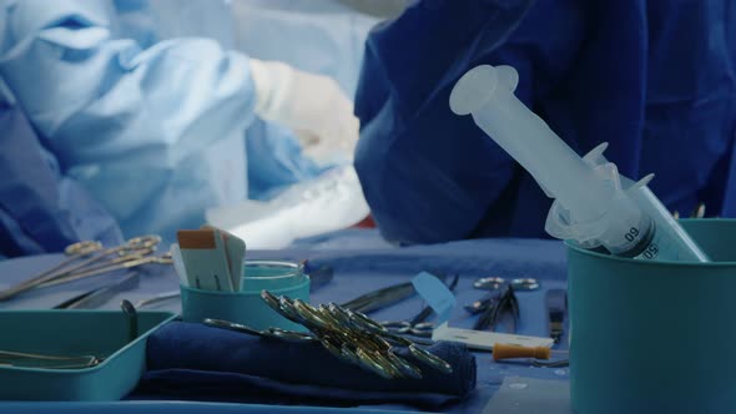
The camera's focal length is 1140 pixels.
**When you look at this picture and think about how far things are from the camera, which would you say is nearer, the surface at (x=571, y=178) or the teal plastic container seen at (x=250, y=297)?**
The surface at (x=571, y=178)

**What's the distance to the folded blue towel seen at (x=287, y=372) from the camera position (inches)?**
26 inches

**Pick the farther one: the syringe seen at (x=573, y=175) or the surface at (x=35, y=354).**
The surface at (x=35, y=354)

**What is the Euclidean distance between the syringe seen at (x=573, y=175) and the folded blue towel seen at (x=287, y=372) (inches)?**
8 inches

